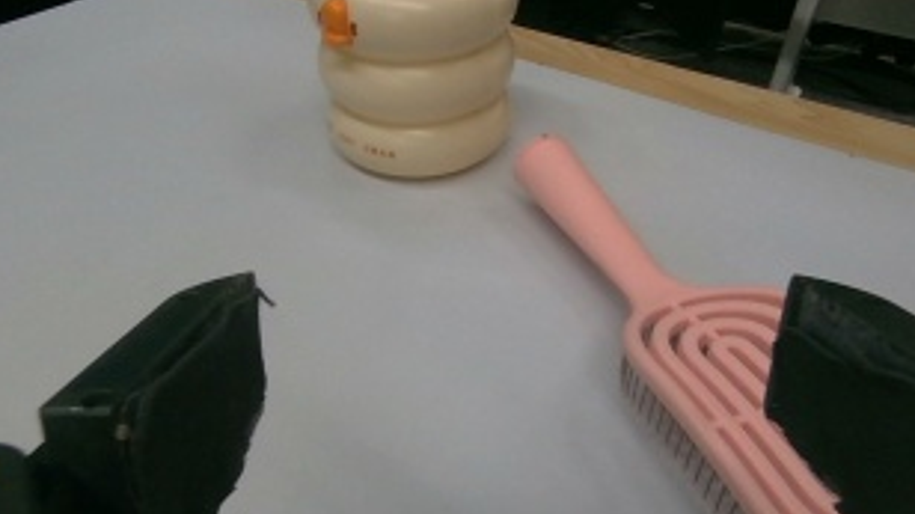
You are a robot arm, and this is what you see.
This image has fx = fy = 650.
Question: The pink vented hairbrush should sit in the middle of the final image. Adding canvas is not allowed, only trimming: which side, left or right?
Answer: left

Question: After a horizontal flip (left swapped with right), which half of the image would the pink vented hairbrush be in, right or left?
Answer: left

